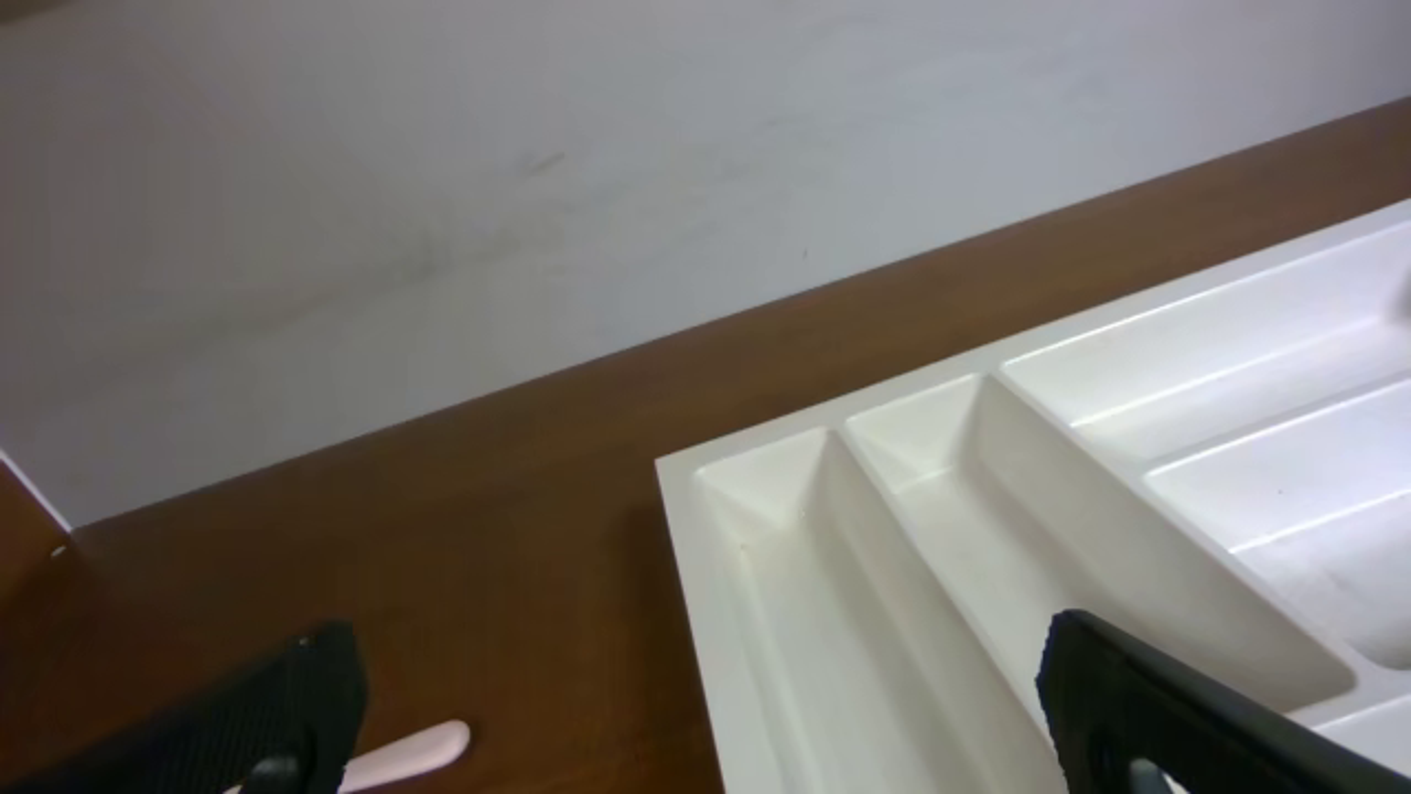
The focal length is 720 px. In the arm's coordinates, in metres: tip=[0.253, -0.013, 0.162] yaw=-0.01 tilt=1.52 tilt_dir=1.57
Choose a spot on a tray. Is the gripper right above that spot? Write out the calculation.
Tray: pixel (1231, 486)
Where the gripper would land: below the picture
Error right in the picture ≈ 0.174 m
Error up in the picture ≈ 0.162 m
Picture right, in the arm's axes = (cos(yaw), sin(yaw)) = (cos(-0.01), sin(-0.01)) = (1.000, -0.010)
Picture up, in the arm's axes = (-sin(yaw), cos(yaw)) = (0.010, 1.000)
Move = error right * picture right + error up * picture up = 0.174 * (1.000, -0.010) + 0.162 * (0.010, 1.000) = (0.176, 0.160) m
New position = tip + move = (0.253, -0.013) + (0.176, 0.160) = (0.429, 0.147) m
Length of the move = sqrt(0.176^2 + 0.160^2) = 0.238 m
Lined up (within 0.02 m)? 0.238 >= 0.02, so no
